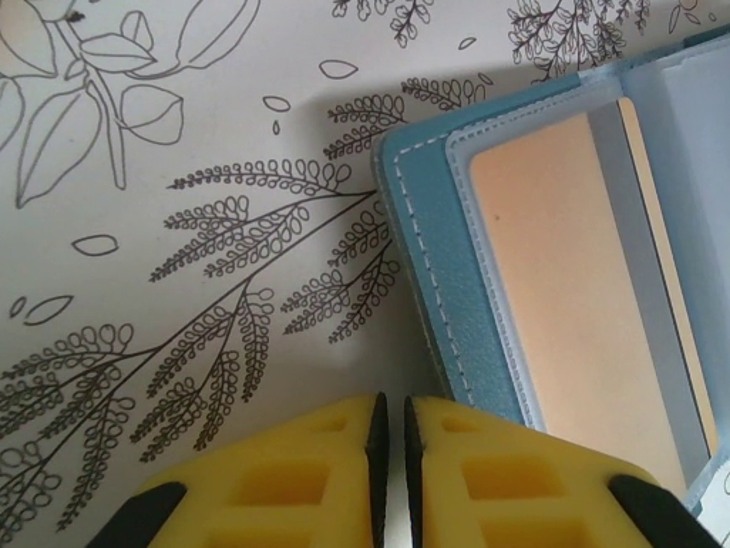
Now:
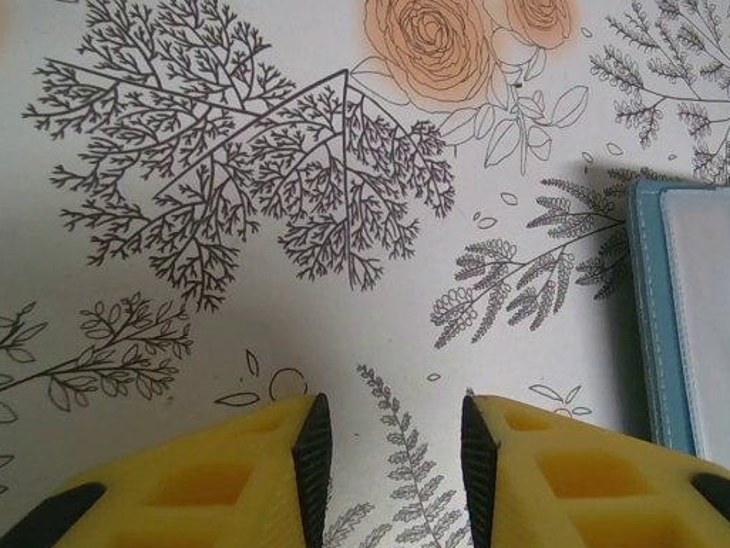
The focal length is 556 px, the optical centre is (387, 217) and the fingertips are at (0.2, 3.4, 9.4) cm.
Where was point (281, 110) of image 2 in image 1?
out of view
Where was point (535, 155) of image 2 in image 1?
[147, 142]
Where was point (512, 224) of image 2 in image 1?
[115, 288]
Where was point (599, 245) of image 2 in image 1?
[328, 250]
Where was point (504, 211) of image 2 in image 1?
[88, 272]
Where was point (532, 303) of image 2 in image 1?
[192, 406]
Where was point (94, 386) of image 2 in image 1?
out of view
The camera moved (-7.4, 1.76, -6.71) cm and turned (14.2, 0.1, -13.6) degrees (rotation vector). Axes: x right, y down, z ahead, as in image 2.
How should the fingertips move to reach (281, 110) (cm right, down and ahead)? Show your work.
Same point in image 1: out of view, so can't triangulate
Depth by eye ≈ 11.4 cm
Right of the camera = (x - centre x) × depth / focal length = (281 - 387) × 11.4 / 556 = -2.2 cm
Down from the camera = (y - centre y) × depth / focal length = (110 - 217) × 11.4 / 556 = -2.2 cm
From the fingertips = (right, down, depth) - fingertips = (-2.2, -2.2, 11.4) - (0.2, 3.4, 9.4) = (-2.4, -5.6, 2.0) cm
Between the fingers? no
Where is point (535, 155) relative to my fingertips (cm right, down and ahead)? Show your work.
Same point in image 1: (147, 142)
Lens distortion: small
With the camera's turn undone = (147, 142) rotated by (-14.2, -0.1, 13.6) degrees = (157, 225)
Disparity in x = 157 - 535 = -378 px
Pixels from centre = 157 - 387 = -230 px
Depth = (focal length × move right - pixels from centre × move ahead) / disparity = (556 × (-7.4) - (-230) × (-6.71)) / (-378) = (-4114.4 - 1543.3) / (-378) = -5657.7 / (-378) = 15.0 cm
Right of the camera = (x - centre x) × depth / focal length = (535 - 387) × 15.0 / 556 = 4.0 cm
Down from the camera = (y - centre y) × depth / focal length = (155 - 217) × 15.0 / 556 = -1.7 cm
From the fingertips = (right, down, depth) - fingertips = (4.0, -1.7, 15.0) - (0.2, 3.4, 9.4) = (3.8, -5.1, 5.6) cm
Between the fingers? no
